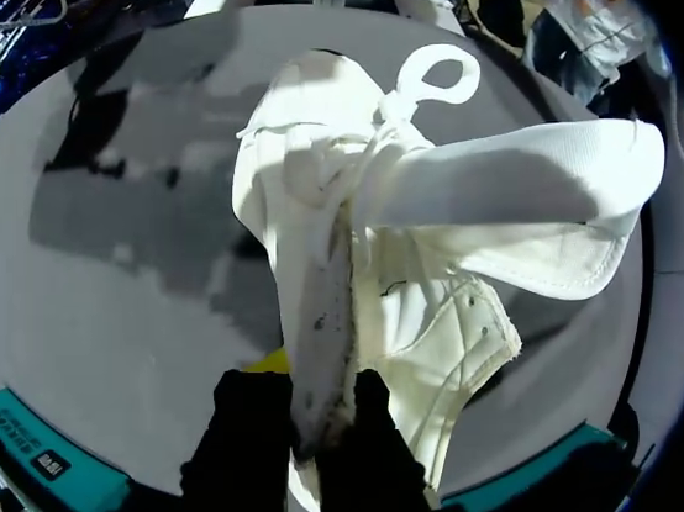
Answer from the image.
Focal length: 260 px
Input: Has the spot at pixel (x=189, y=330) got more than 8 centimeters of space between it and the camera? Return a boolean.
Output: True
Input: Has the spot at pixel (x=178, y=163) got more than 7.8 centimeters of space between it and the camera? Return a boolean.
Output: True
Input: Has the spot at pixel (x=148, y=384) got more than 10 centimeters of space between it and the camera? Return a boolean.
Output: True
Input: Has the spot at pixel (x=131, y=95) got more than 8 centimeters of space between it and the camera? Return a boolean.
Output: True
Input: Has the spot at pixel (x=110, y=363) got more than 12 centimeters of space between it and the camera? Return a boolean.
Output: True
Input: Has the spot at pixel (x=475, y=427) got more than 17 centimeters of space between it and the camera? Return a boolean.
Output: True
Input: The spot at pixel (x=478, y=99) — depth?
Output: 23 centimeters.
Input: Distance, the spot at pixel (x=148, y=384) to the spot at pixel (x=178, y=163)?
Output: 21 centimeters.
